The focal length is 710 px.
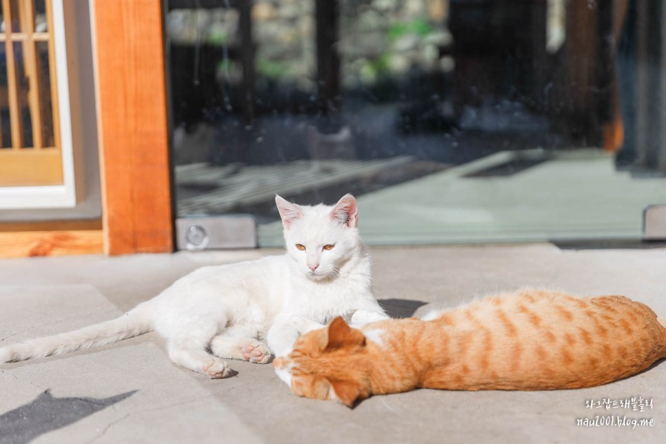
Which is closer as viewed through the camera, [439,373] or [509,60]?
[439,373]

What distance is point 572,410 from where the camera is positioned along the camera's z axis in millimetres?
2262

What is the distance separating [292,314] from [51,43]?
2.56m

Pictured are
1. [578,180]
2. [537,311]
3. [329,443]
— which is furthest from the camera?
[578,180]

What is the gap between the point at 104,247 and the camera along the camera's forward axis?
180 inches

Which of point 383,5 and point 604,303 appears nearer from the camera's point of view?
point 604,303

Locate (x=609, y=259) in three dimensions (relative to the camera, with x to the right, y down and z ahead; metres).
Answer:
(1.66, 0.23, 4.26)

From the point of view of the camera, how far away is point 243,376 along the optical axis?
103 inches

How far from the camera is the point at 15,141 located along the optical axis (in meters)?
4.39

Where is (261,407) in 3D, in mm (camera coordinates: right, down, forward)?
(-235, 613, 2334)

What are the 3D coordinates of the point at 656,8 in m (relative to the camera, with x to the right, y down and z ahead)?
(2.21, -1.46, 4.84)

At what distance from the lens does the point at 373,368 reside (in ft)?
7.55

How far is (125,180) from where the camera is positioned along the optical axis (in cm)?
443

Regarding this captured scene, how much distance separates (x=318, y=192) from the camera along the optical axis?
5.12 m

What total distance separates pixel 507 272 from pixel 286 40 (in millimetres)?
2198

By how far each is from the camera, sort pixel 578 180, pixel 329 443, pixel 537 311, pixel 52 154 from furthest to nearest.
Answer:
1. pixel 578 180
2. pixel 52 154
3. pixel 537 311
4. pixel 329 443

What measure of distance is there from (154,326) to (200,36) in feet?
7.71

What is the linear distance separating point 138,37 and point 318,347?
2825mm

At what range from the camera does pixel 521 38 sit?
496 cm

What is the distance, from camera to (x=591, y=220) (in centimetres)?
495

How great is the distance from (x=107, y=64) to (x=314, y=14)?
4.74ft

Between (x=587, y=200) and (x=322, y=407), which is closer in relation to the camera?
(x=322, y=407)

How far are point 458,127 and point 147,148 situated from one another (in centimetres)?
218
